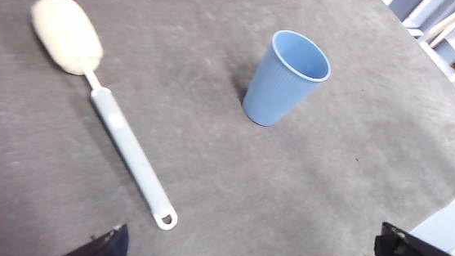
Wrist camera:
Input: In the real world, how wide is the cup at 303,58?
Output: 2.8 inches
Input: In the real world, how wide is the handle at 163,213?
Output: 0.7 inches
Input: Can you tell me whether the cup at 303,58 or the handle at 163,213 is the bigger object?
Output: the handle
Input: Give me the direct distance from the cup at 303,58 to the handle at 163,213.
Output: 10.9 inches
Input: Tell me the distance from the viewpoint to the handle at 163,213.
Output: 13.9 inches
